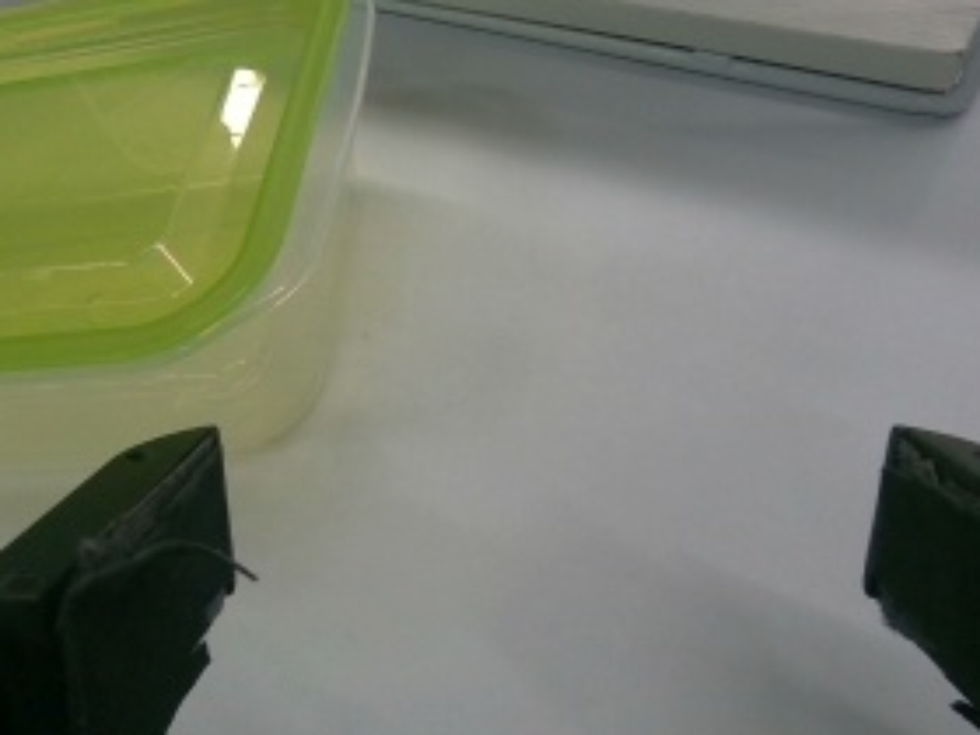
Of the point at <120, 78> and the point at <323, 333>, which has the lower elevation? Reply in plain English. The point at <323, 333> is lower.
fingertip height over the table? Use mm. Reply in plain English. I'd estimate 31 mm.
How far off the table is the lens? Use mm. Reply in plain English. It's 130 mm up.
